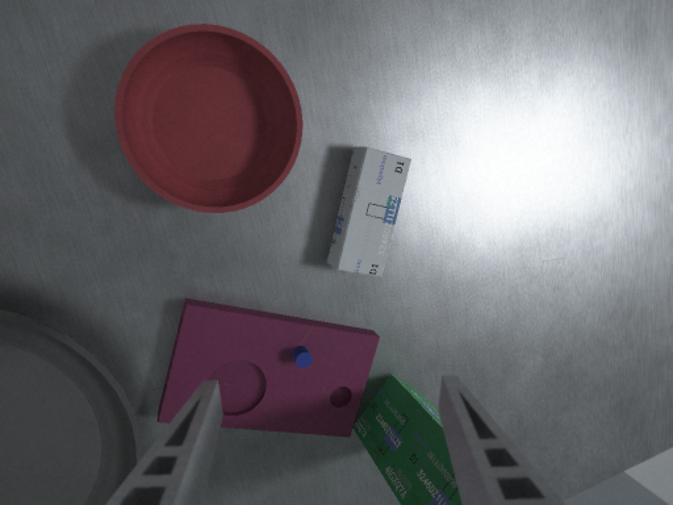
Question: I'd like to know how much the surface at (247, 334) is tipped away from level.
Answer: 0 degrees

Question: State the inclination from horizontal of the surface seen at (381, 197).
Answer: 0 degrees

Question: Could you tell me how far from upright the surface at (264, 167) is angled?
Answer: 40 degrees

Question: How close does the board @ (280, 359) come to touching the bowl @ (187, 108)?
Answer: 52 mm

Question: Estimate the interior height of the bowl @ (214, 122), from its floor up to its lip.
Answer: 20 mm

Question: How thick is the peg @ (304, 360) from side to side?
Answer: 9 mm

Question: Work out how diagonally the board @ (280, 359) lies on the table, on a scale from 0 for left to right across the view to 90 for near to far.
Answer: 16 degrees

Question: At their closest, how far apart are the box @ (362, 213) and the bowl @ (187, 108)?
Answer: 37 mm

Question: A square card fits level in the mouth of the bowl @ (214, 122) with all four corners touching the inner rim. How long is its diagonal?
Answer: 78 mm

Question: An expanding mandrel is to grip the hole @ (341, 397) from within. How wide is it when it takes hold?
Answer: 14 mm

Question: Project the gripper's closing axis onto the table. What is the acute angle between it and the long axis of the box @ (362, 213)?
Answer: 75 degrees

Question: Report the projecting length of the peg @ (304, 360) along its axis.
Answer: 9 mm

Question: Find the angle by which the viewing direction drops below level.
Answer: 68 degrees

